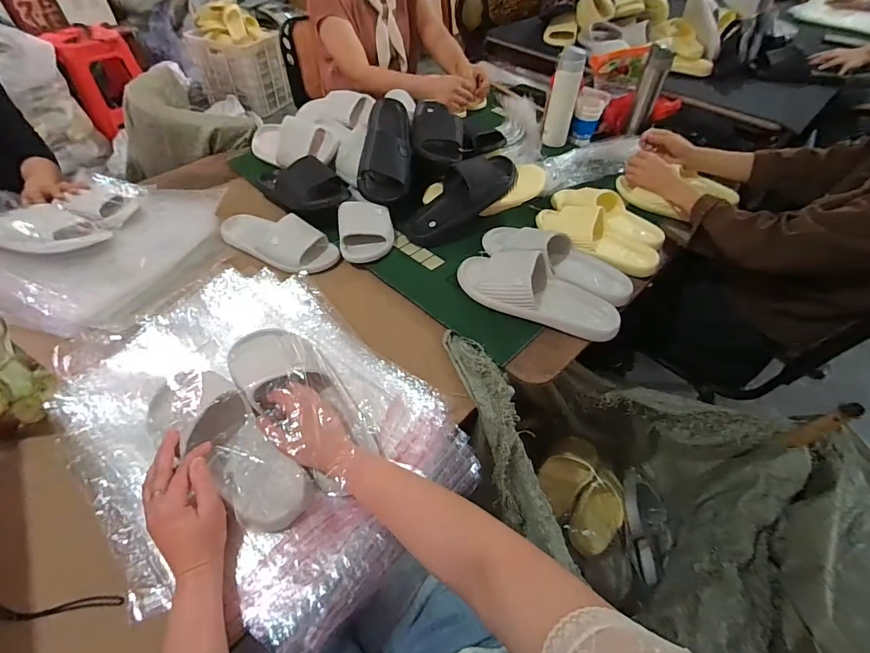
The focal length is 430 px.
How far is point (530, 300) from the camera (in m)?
0.699
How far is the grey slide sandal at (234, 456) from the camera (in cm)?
52.4
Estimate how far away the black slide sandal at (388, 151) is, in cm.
89.4
